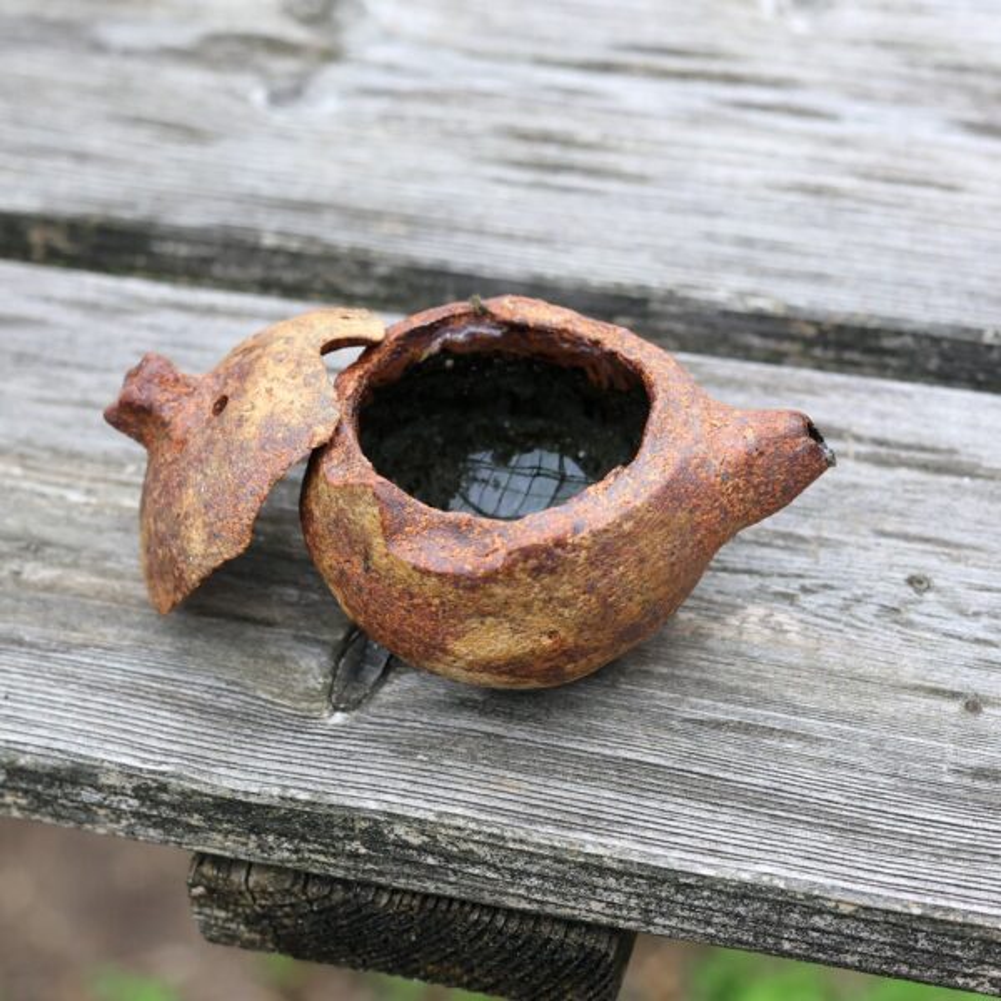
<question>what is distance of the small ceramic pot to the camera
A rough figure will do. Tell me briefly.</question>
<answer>Looks like 39 cm.</answer>
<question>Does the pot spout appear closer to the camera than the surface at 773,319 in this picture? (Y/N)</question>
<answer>Y</answer>
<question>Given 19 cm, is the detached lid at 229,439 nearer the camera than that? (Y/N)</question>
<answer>N</answer>
